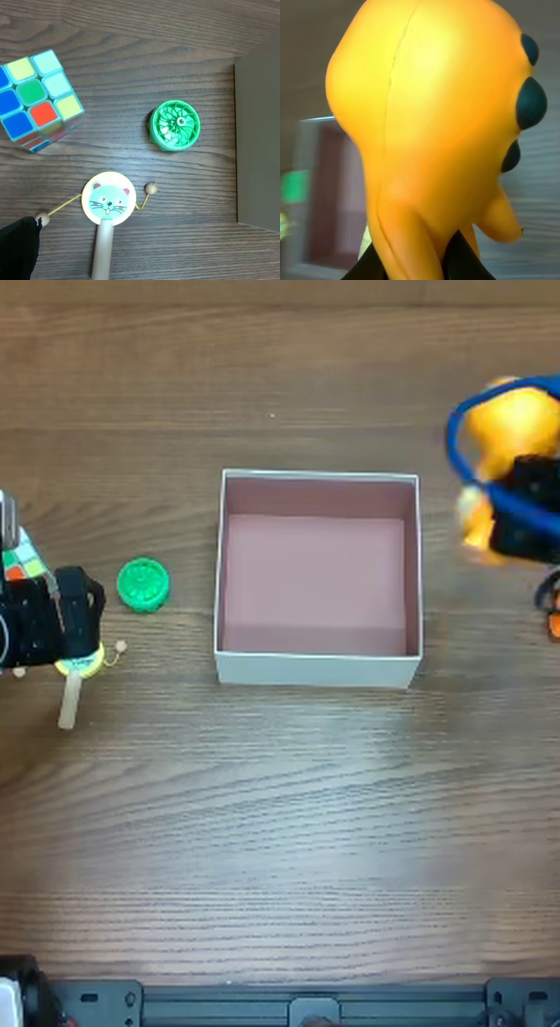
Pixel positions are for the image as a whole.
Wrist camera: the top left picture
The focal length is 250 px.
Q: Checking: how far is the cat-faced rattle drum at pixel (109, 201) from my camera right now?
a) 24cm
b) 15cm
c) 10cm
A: a
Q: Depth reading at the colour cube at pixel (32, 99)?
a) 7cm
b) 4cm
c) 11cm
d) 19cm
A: d
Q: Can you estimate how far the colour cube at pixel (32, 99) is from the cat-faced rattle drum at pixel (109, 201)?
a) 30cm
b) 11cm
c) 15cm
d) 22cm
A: b
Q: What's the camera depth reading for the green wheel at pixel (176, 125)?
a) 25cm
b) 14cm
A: a
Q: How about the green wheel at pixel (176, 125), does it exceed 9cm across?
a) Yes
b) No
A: b
